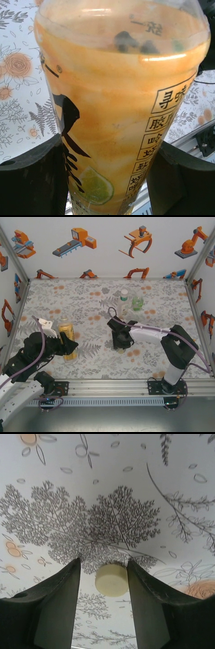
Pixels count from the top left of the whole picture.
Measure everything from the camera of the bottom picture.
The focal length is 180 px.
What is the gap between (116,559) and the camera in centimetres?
14.8

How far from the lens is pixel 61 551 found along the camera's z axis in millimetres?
149

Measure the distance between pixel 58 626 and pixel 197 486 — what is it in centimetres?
11.0

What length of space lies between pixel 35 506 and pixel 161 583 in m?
0.100

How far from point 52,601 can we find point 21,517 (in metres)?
0.087

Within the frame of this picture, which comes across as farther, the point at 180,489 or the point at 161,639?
the point at 180,489

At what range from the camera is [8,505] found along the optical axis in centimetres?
12.8

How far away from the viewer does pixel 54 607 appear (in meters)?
0.073

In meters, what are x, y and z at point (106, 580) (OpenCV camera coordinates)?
(-0.001, 0.033, 0.150)

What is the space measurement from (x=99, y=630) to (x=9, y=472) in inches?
7.66

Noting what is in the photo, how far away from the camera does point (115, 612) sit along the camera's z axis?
192 millimetres

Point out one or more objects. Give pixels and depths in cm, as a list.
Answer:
- table (109, 487): 11.4 cm
- pale yellow cap (112, 579): 14.9 cm

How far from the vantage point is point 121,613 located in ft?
0.631

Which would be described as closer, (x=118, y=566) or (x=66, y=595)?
(x=66, y=595)

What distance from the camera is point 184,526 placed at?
0.125 metres

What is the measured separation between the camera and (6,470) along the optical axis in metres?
0.113

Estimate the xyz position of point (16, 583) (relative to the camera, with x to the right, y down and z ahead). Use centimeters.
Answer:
(-9.4, 4.3, 17.9)
